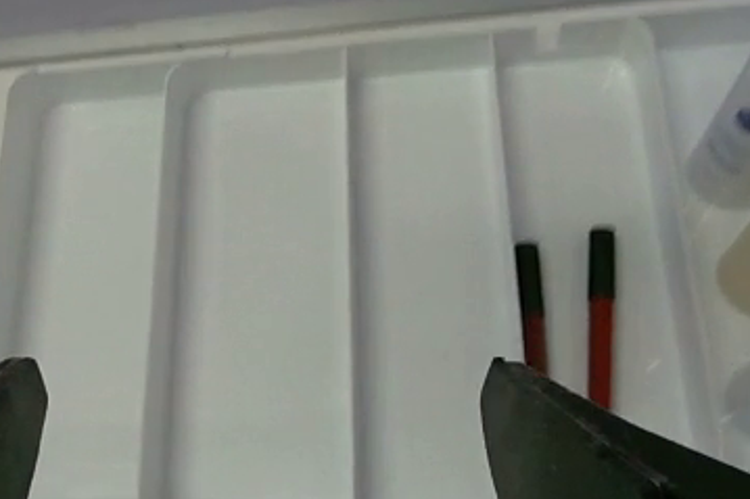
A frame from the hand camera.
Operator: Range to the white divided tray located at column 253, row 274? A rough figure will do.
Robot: 454 mm, roughly.
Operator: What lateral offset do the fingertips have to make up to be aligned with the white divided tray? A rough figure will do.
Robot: Best guess: 4 mm to the left.
